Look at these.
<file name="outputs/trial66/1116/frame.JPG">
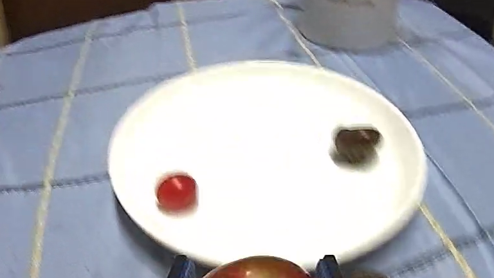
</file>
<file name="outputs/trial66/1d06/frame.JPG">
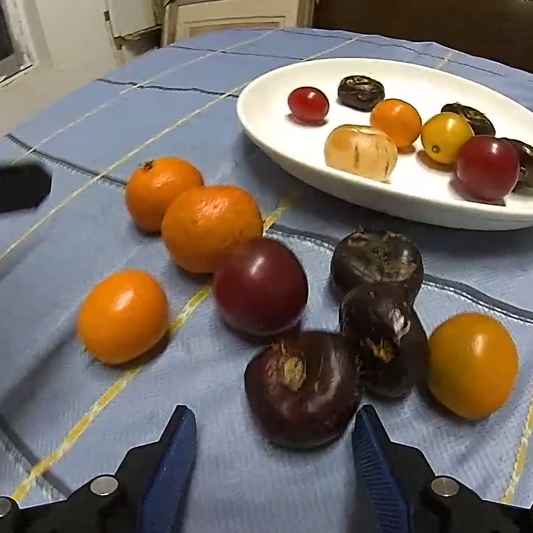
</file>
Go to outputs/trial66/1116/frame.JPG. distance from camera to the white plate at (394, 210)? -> 272 millimeters
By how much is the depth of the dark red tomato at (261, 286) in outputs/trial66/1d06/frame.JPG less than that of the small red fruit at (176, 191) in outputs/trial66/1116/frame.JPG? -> 144 millimeters
